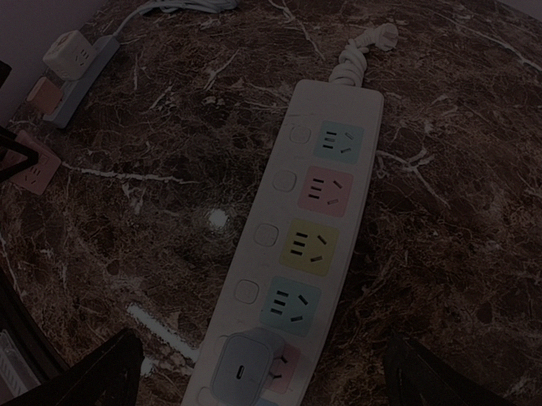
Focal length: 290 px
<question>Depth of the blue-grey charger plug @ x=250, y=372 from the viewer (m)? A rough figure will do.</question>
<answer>approx. 0.13 m</answer>
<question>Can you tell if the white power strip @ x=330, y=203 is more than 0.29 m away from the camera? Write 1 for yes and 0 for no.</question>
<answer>0</answer>
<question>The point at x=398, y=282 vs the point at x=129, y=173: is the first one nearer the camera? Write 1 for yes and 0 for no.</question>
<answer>1</answer>
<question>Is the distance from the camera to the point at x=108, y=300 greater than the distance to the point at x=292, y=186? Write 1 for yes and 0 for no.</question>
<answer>1</answer>
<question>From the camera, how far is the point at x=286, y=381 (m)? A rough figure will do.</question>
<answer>approx. 0.16 m</answer>
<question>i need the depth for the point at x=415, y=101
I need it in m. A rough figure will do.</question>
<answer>approx. 0.24 m</answer>
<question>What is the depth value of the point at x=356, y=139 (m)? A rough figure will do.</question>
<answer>approx. 0.21 m</answer>
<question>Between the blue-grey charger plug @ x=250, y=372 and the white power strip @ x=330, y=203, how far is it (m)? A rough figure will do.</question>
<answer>approx. 0.12 m</answer>
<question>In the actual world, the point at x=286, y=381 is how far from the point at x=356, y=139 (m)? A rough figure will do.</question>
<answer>approx. 0.18 m</answer>
